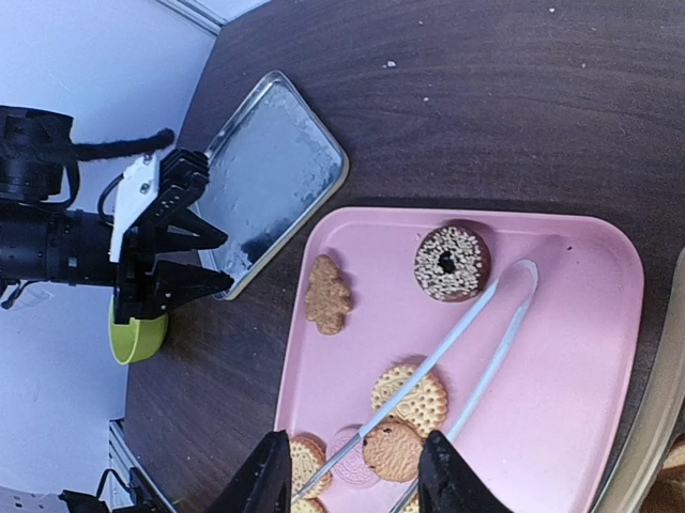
The pink tray at pixel (536, 440) — how far ahead of the fingertips along the approach axis in inches? Just the number. 1.7
Is the tan cookie at pixel (326, 298) left or right of the robot hand? left
Tell me how to nudge the arm so it's aiming right at the pink tray at pixel (536, 440). Report lengths in inches. Just the number. Use signs: + is right and down. 4.0, 2.8
